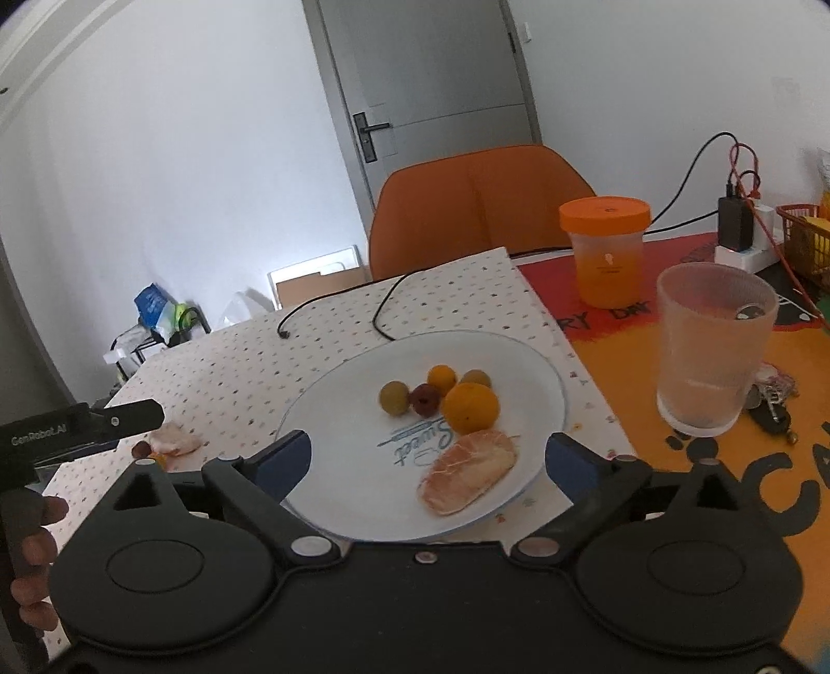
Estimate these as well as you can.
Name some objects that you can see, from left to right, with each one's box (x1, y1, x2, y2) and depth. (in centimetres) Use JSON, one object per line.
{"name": "dark red fruit", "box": [132, 441, 152, 459], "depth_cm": 32.8}
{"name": "white plate", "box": [278, 331, 566, 542], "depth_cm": 27.0}
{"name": "brown chair", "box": [369, 145, 596, 280], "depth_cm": 73.7}
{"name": "green fruit", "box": [378, 381, 410, 416], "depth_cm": 30.0}
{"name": "dark red fruit", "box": [410, 384, 441, 418], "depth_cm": 29.4}
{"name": "orange fruit", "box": [426, 364, 457, 397], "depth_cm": 30.7}
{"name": "orange fruit", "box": [441, 383, 500, 435], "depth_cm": 25.7}
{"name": "green fruit", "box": [461, 370, 492, 388], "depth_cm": 29.3}
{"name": "orange lidded container", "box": [560, 196, 651, 309], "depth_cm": 33.9}
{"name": "clear plastic cup", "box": [657, 263, 779, 437], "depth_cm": 16.8}
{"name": "black power adapter", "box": [718, 182, 754, 252], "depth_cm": 35.3}

